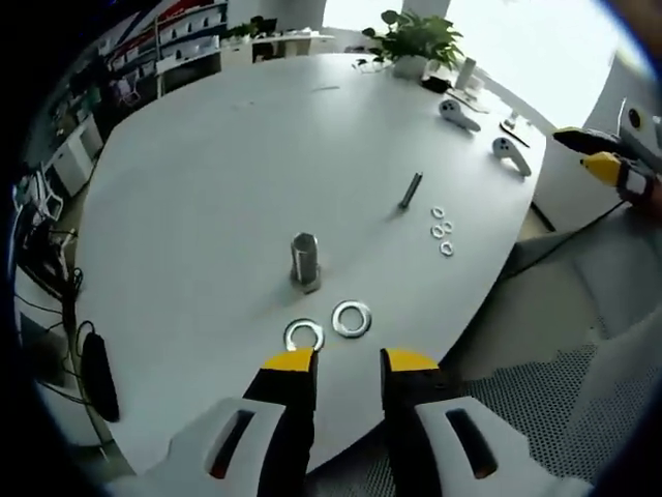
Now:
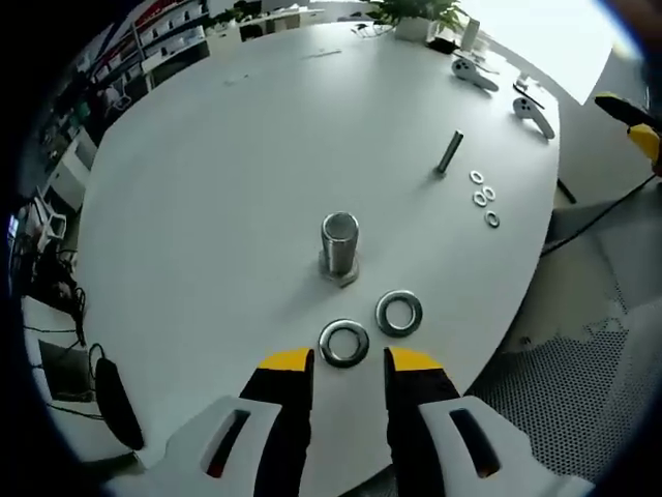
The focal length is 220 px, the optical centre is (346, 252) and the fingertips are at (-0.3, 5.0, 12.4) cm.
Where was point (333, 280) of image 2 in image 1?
[299, 287]
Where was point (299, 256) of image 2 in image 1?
[273, 266]
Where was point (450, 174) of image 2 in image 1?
[413, 208]
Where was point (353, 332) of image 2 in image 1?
[312, 331]
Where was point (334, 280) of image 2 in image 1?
[300, 287]
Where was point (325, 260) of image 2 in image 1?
[294, 270]
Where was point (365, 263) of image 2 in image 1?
[328, 276]
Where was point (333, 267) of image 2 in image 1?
[300, 276]
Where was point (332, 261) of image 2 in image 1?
[299, 271]
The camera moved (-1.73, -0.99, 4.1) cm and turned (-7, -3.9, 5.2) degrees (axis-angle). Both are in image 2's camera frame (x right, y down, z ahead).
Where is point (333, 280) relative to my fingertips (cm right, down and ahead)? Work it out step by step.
Match in image 1: (299, 287)
Lens distortion: too large to triangulate
Depth ~ 15.9 cm
Right of the camera = (x - centre x) * depth / focal length = (333 - 346) * 15.9 / 220 = -0.9 cm
Down from the camera = (y - centre y) * depth / focal length = (280 - 252) * 15.9 / 220 = 2.0 cm
From the fingertips = (right, down, depth) - fingertips = (-0.9, 2.0, 15.9) - (-0.3, 5.0, 12.4) = (-0.6, -3.0, 3.5) cm
Is that point where the fingertips would close? no
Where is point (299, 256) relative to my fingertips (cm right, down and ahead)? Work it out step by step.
Match in image 1: (273, 266)
Lens distortion: small
With the camera's turn undone = (273, 266) rotated by (7, 3.9, -5.2) degrees = (290, 245)
Shift in y = 245 - 256 = -11 px
Pixels from centre = 245 - 252 = -7 px
Depth = (focal length * move down - pixels from centre * move ahead) / shift = (220 * (-0.99) - (-7) * 4.1) / (-11) = (-217.8 - (-28.7)) / (-11) = -189.1 / (-11) = 17.2 cm
Right of the camera = (x - centre x) * depth / focal length = (299 - 346) * 17.2 / 220 = -3.7 cm
Down from the camera = (y - centre y) * depth / focal length = (256 - 252) * 17.2 / 220 = 0.3 cm
From the fingertips = (right, down, depth) - fingertips = (-3.7, 0.3, 17.2) - (-0.3, 5.0, 12.4) = (-3.4, -4.7, 4.8) cm
Is that point where the fingertips would close? no
